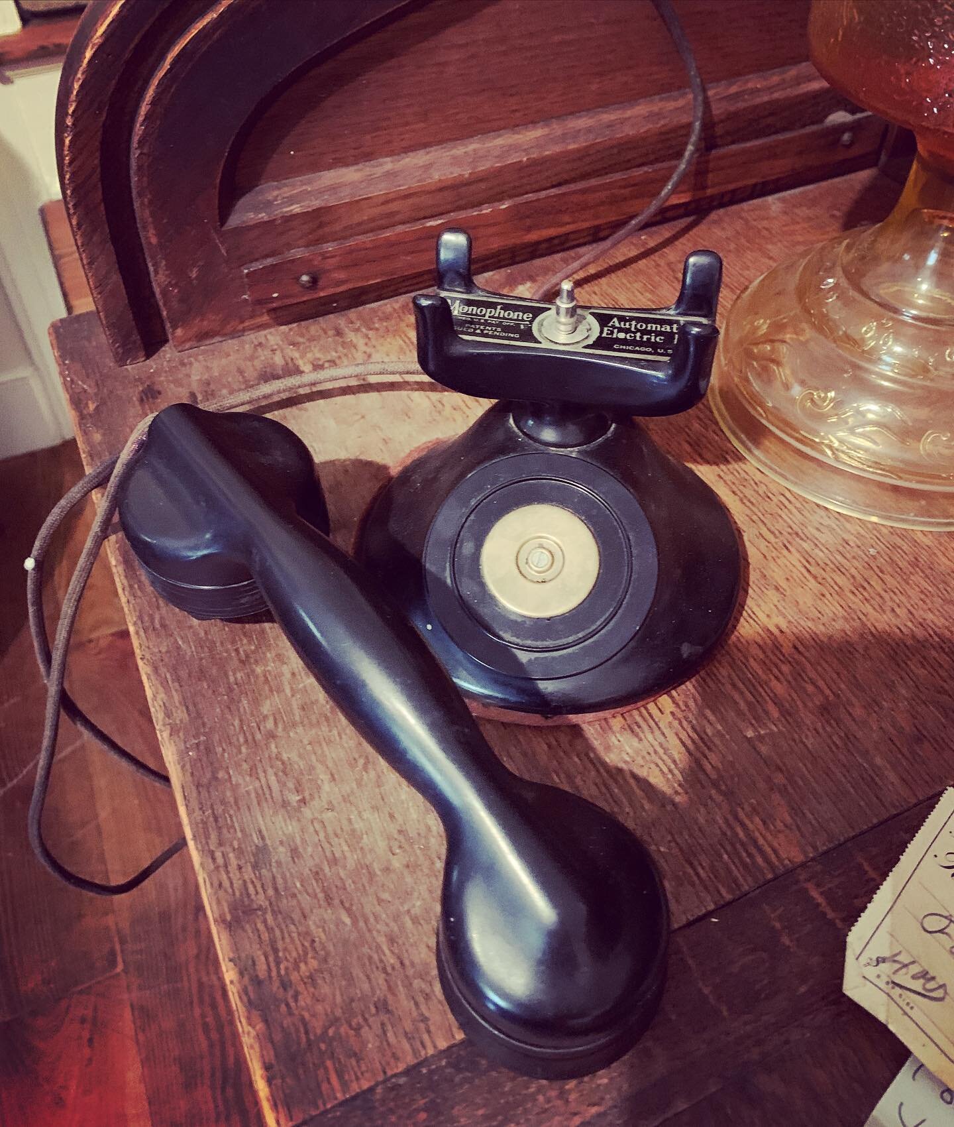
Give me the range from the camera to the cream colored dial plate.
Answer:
Around 16.8 in.
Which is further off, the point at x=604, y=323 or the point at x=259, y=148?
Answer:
The point at x=259, y=148 is the more distant one.
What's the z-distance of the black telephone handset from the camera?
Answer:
I'd estimate 14.8 in.
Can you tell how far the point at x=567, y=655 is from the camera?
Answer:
Somewhere near 16.8 in.
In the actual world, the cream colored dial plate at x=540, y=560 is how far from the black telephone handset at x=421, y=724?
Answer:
3.2 in or so.
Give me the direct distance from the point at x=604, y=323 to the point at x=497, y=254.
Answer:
About 8.4 in, straight-line.
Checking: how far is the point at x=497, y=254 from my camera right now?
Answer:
The depth is 23.7 in.
